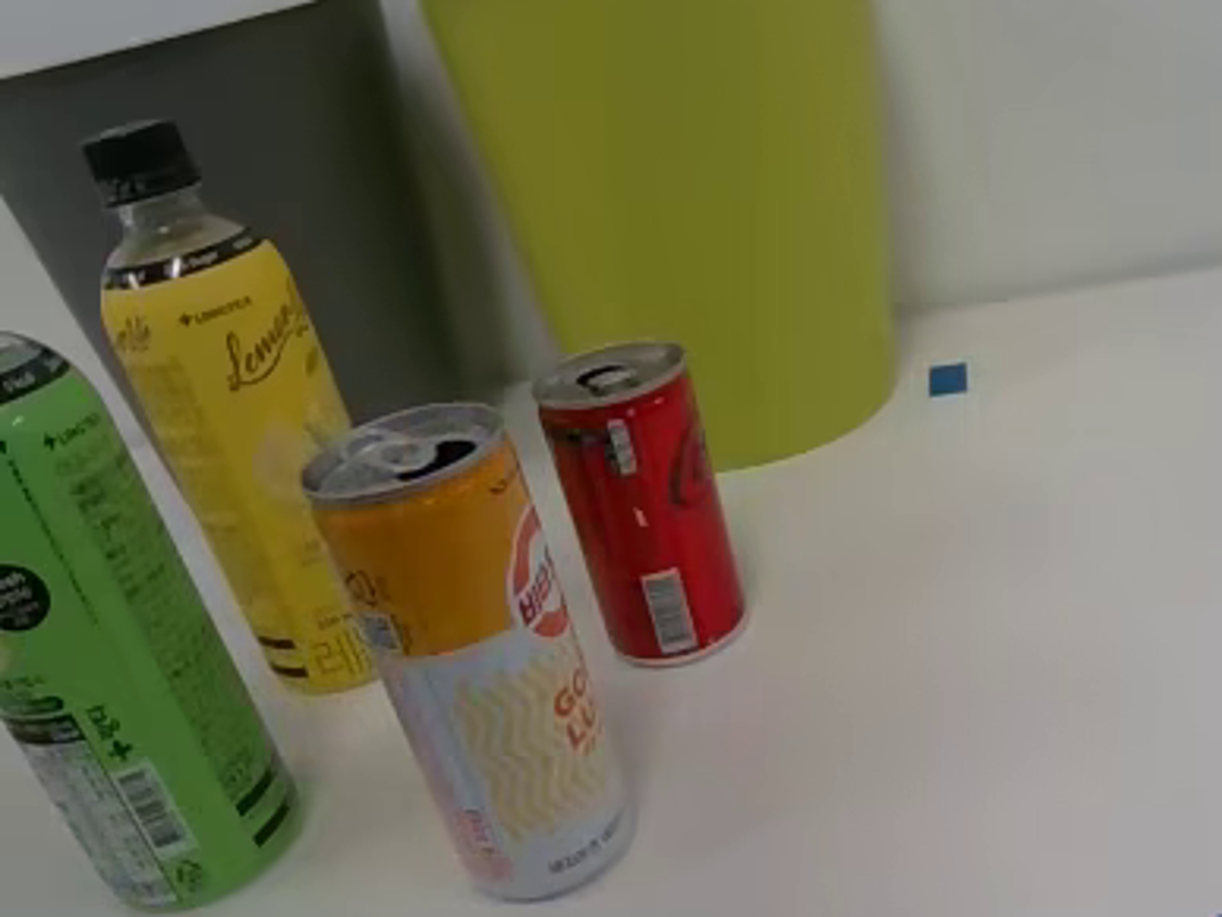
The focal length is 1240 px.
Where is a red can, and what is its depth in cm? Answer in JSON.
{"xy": [647, 508], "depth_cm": 41.0}
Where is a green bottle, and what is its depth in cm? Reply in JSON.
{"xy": [108, 634], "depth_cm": 33.7}
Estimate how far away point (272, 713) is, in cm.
47.2
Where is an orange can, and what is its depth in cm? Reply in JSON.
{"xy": [492, 647], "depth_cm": 31.1}
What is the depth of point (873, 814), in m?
0.357
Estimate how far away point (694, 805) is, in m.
0.376
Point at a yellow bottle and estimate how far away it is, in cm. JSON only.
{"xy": [228, 430], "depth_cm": 41.8}
